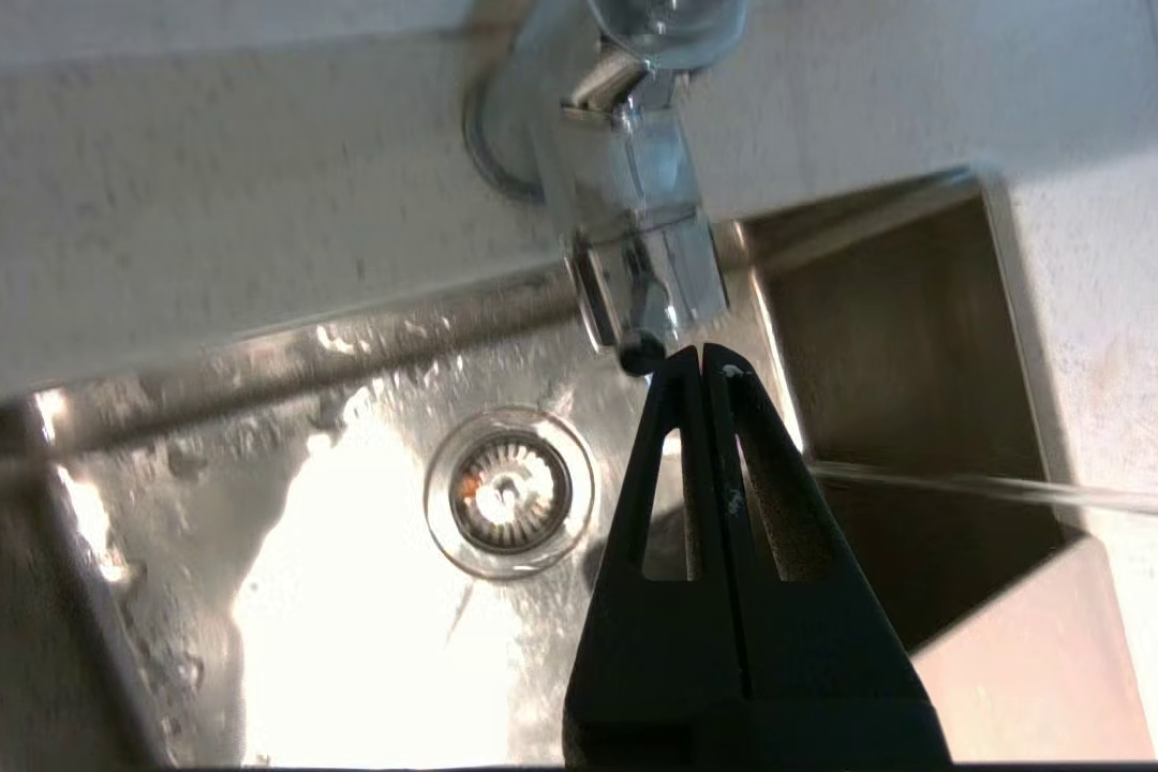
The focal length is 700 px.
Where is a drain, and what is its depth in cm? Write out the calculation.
Location: (508, 491)
Edges: (509, 409), (509, 577)
Span in pixels = 577 − 409 = 168 px
Physical span ≈ 11.8 cm
Depth = focal length × physical span ÷ span in pixels = 700 × 11.8 ÷ 168 = 49.2 cm
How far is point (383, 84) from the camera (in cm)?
24.8
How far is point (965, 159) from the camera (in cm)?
34.2
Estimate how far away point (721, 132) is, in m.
0.289
